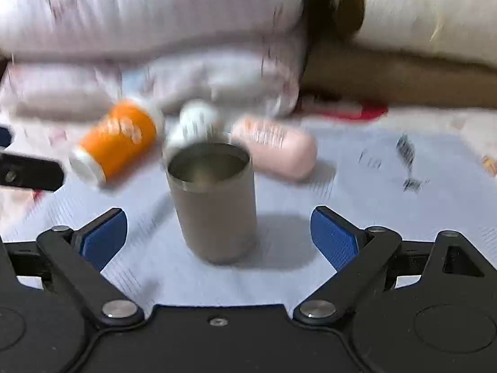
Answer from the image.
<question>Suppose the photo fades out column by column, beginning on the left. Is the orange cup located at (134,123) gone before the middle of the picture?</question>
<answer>yes</answer>
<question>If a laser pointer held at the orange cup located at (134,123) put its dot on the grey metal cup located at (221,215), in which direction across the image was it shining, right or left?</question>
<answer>right</answer>
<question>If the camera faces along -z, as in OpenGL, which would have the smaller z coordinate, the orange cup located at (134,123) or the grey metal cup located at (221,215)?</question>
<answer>the orange cup</answer>
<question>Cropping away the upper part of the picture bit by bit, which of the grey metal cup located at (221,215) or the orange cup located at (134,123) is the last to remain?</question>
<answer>the grey metal cup</answer>
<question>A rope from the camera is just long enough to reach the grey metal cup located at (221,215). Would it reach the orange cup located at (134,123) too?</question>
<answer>no</answer>
